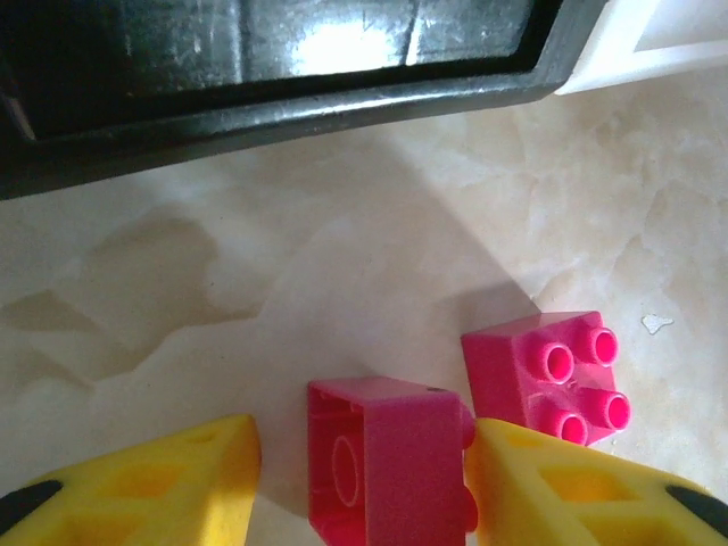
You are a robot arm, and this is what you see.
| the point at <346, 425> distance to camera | 91 mm |
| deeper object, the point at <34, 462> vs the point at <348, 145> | The point at <348, 145> |
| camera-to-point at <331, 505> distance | 93 mm |
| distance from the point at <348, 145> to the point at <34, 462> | 93 mm |
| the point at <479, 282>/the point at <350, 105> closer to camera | The point at <350, 105> |
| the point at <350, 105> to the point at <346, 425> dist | 62 mm |
